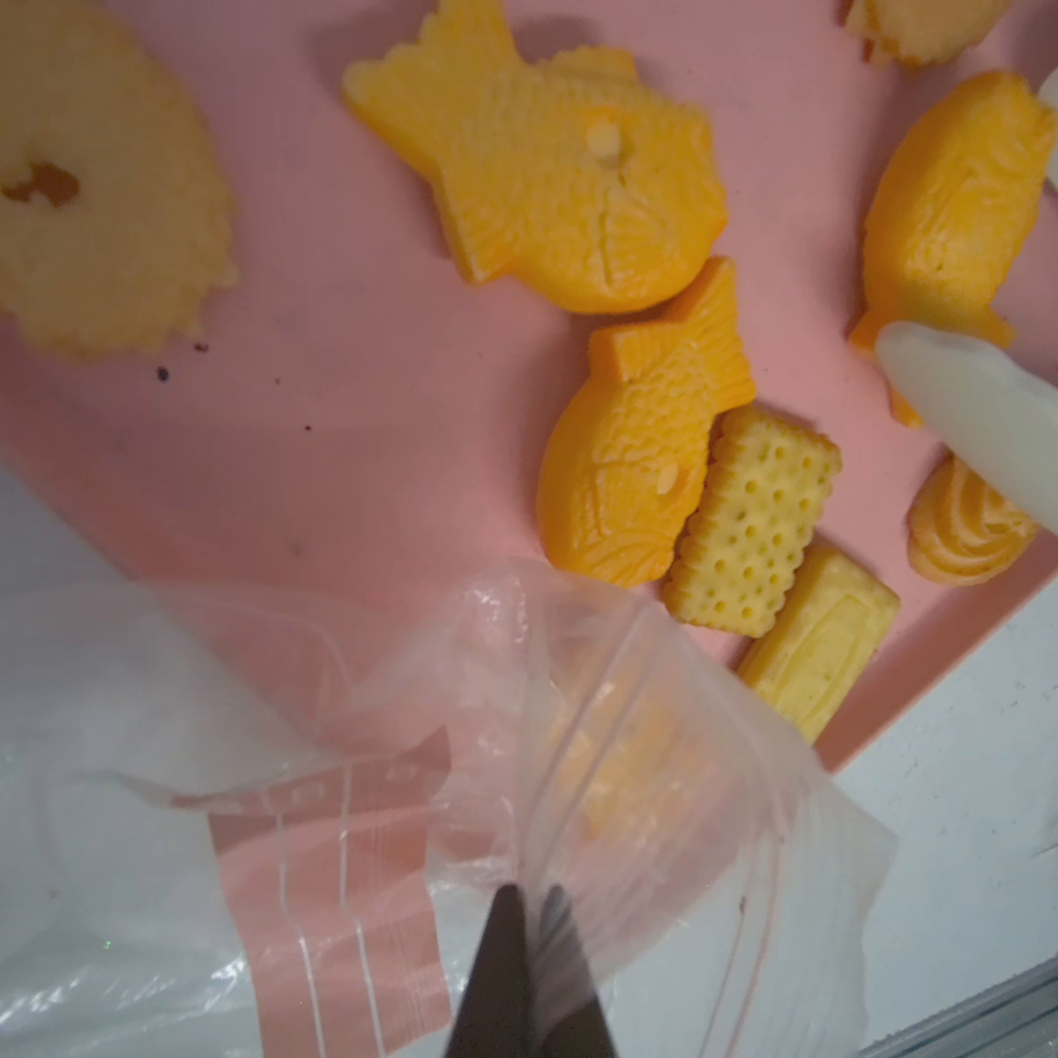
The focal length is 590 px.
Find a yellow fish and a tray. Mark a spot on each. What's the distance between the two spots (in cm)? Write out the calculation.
Yellow fish: pixel (564, 163), depth ≈ 9.6 cm
Tray: pixel (329, 453), depth ≈ 11.0 cm
Offset across the image ≈ 5.9 cm
Depth offset = 11.0 - 9.6 = 1.4 cm
Straight-line distance = √(offset across the image² + depth offset²) = √(5.9² + 1.4²) = 6.1 cm
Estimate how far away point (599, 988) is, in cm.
7.2
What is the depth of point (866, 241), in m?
0.131
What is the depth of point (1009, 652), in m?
0.209
